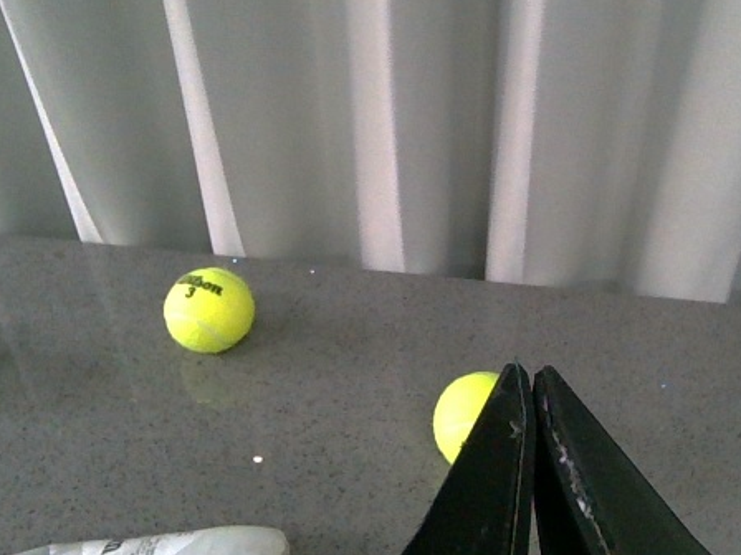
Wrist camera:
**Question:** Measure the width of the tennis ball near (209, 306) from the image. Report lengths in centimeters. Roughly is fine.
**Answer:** 7cm

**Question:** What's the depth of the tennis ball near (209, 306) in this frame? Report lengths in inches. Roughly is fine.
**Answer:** 20in

